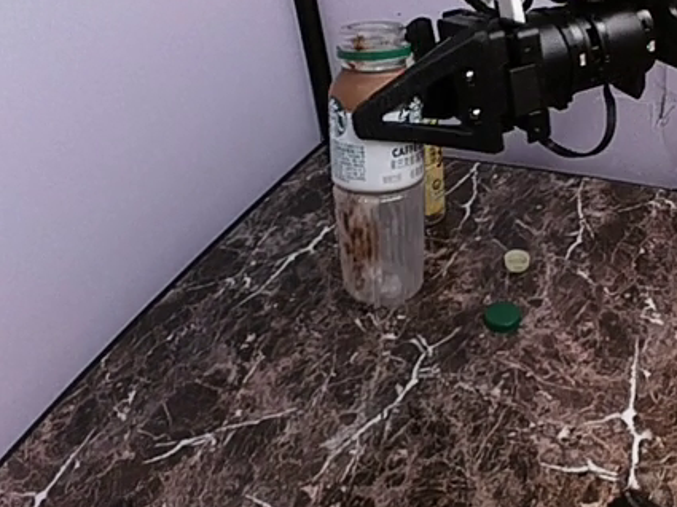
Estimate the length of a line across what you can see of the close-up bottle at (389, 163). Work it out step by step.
Physical size ≈ 5.4 cm
Endpoints: (331, 168), (423, 161)
Size in the image = √((423 - 331)² + (168 - 161)²) = 92 px
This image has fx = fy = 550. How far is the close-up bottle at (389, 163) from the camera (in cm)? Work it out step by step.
Depth = focal length · physical size / size in the image = 550 · 5.4 / 92 = 32.3 cm
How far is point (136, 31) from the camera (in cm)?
63.1
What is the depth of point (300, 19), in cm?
92.1
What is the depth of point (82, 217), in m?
0.61
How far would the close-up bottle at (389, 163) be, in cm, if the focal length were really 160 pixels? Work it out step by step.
Depth = focal length · physical size / size in the image = 160 · 5.4 / 92 = 9.4 cm
